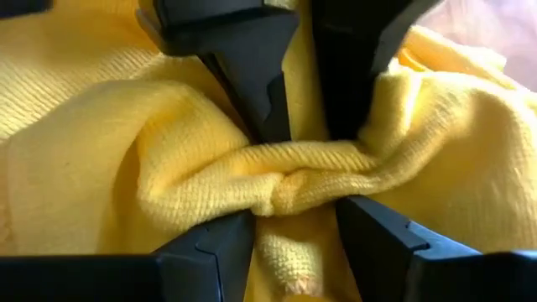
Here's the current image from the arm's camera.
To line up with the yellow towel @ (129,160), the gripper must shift left.
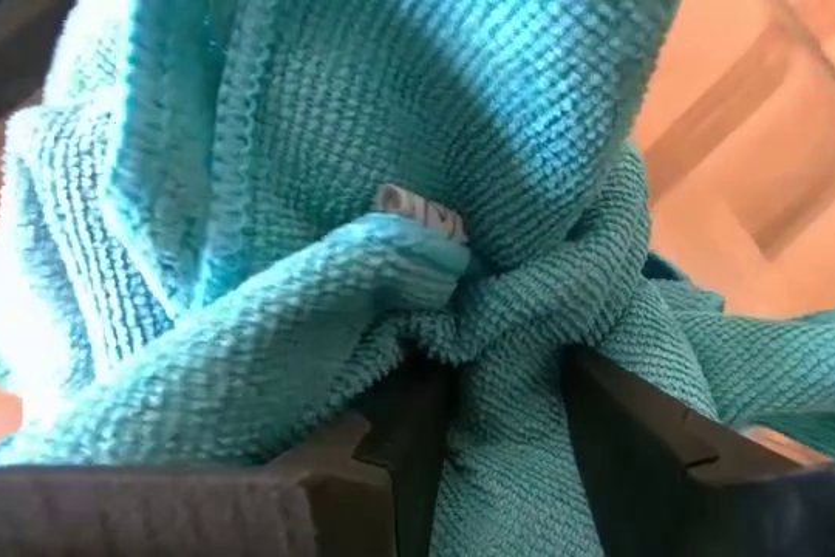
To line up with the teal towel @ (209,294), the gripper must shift left.
